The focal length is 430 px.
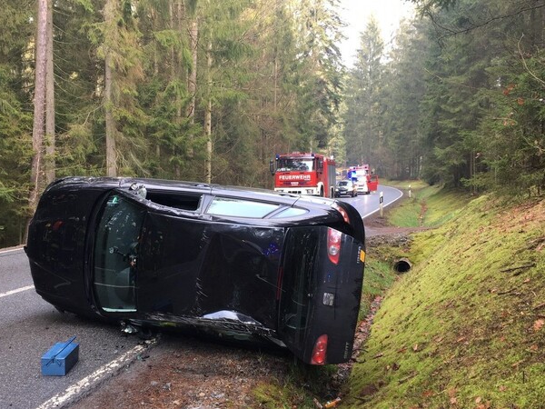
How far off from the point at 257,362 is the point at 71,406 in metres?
1.76

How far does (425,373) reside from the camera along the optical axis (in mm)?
4106

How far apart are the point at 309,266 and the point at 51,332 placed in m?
3.16

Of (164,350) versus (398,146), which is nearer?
(164,350)

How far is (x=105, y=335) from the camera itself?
482 cm

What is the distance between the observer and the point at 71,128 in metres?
16.8

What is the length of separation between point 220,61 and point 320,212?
2124cm

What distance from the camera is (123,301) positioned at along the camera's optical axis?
4657 millimetres

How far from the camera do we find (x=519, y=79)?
26.1 feet

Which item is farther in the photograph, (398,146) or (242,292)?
(398,146)

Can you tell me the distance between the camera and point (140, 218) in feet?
14.9

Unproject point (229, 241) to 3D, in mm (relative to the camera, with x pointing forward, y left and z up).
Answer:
(4187, 424, -359)

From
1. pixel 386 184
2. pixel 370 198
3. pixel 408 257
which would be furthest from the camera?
pixel 386 184

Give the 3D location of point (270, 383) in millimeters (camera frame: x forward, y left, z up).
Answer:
(3994, 25, -1649)

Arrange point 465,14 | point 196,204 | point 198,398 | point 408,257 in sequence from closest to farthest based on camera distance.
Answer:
point 198,398 → point 196,204 → point 408,257 → point 465,14

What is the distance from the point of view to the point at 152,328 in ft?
15.7

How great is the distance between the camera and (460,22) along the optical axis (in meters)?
22.6

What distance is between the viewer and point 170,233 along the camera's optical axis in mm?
4366

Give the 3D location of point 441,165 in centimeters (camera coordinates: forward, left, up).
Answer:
(3152, -1192, 273)

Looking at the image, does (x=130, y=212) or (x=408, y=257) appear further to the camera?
(x=408, y=257)

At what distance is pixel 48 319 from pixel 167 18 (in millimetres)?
18481

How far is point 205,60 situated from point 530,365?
74.7 feet

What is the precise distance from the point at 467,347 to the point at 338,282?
4.27 ft
